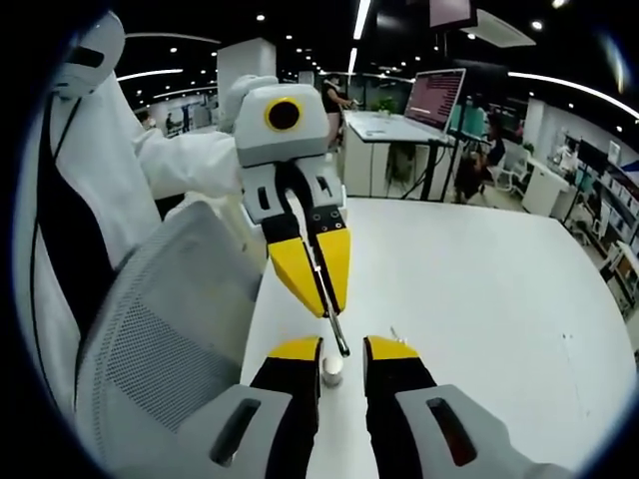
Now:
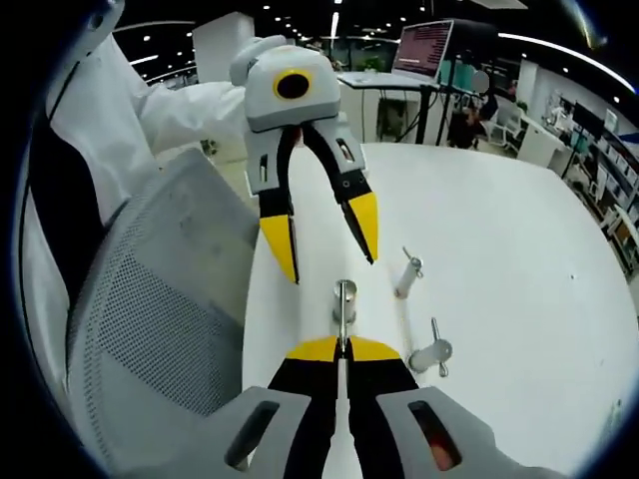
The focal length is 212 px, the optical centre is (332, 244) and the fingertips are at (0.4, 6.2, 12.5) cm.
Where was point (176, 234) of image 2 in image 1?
[180, 280]
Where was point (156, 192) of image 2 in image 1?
[164, 239]
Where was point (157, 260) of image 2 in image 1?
[162, 305]
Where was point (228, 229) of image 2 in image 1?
[229, 278]
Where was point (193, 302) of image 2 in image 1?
[195, 345]
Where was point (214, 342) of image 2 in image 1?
[213, 382]
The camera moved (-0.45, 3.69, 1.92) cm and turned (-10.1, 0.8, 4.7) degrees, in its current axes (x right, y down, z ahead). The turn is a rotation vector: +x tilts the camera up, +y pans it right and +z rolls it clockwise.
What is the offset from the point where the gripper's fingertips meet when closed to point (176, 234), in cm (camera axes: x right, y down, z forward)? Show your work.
Same point in image 1: (180, 280)
Lens distortion: too large to triangulate
Depth ≈ 20.5 cm
Right of the camera ≈ -19.0 cm
Down from the camera ≈ -1.2 cm
Offset = (right, down, depth) - fingertips = (-19.0, -1.2, 20.5) - (0.4, 6.2, 12.5) = (-19.4, -7.4, 8.0) cm
Would closing now pinch that exact spot? no
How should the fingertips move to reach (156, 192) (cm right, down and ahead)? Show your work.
Same point in image 1: (164, 239)
Lens distortion: too large to triangulate
Depth ≈ 17.7 cm
Right of the camera ≈ -20.6 cm
Down from the camera ≈ -6.1 cm
Offset = (right, down, depth) - fingertips = (-20.6, -6.1, 17.7) - (0.4, 6.2, 12.5) = (-21.0, -12.3, 5.2) cm
Would closing now pinch that exact spot? no
